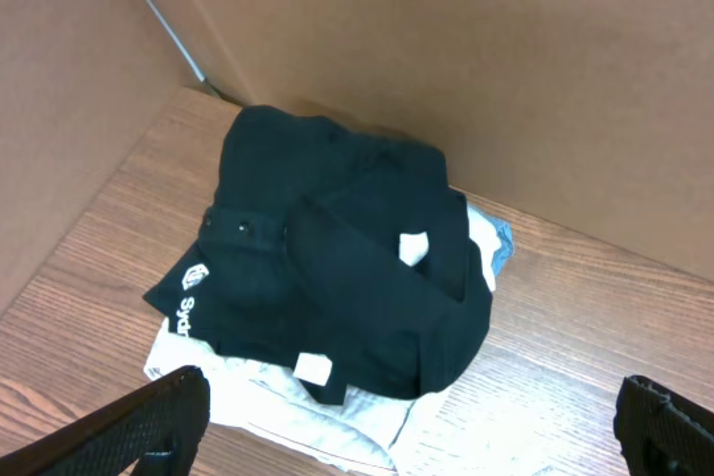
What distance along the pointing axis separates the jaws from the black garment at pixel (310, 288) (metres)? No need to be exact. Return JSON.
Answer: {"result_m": 0.20}
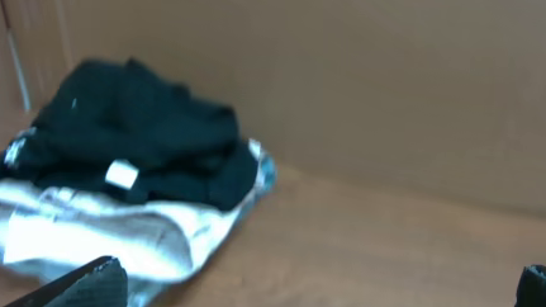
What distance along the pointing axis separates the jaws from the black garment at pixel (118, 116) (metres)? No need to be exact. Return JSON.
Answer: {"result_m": 0.34}
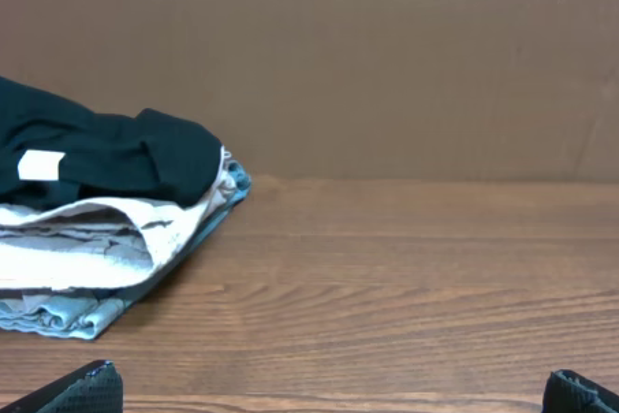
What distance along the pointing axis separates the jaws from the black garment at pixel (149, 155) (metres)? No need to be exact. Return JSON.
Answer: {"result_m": 0.31}
